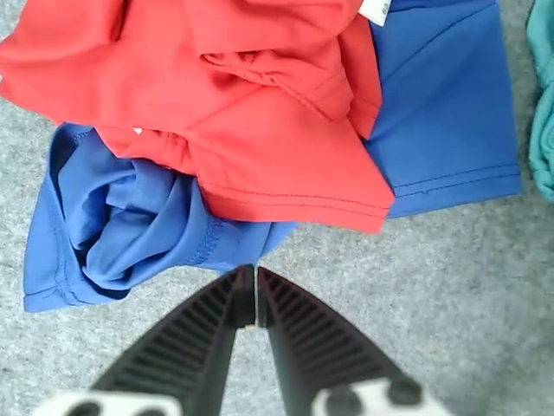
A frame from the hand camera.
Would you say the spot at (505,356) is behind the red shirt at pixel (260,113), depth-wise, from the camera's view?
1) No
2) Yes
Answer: 2
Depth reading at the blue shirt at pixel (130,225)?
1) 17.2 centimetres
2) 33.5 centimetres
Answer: 1
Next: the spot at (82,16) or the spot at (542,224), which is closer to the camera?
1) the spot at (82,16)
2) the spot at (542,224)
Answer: 1
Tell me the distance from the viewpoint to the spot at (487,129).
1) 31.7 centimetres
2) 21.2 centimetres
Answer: 2
